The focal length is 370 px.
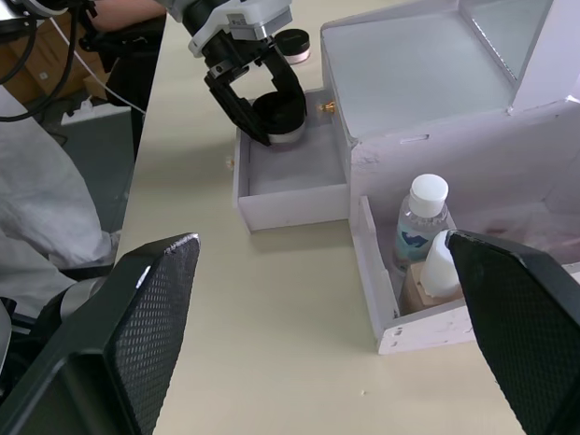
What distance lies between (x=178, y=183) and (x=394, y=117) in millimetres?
256

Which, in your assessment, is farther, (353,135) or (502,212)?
(502,212)

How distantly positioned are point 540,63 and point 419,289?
15.5 cm

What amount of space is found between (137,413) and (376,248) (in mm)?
232

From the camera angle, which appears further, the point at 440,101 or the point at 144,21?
the point at 144,21

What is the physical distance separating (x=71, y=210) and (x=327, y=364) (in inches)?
37.10

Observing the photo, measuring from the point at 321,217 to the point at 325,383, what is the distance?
0.465ft

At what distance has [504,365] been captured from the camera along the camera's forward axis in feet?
0.255

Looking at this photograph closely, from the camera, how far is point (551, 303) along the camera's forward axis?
0.209 ft

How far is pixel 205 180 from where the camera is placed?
0.412 m

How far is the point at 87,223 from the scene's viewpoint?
1.048 metres

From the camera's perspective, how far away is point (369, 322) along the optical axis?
0.998 ft

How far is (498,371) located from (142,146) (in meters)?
0.460

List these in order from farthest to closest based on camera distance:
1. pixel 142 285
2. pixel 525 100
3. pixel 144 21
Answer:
pixel 144 21, pixel 525 100, pixel 142 285

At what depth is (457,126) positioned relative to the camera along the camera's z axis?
9.77 inches

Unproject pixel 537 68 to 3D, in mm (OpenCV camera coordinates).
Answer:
(149, -89, 216)

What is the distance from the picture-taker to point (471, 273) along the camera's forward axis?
0.092m

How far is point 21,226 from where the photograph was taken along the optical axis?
0.913 metres

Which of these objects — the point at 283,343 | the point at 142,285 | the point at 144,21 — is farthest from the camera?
the point at 144,21

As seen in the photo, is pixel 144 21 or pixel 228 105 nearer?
pixel 228 105

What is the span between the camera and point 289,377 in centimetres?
28.7

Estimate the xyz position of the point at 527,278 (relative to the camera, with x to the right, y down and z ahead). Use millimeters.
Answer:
(46, 12, 70)

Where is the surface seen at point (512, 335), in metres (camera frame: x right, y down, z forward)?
(0.046, 0.024, 0.075)
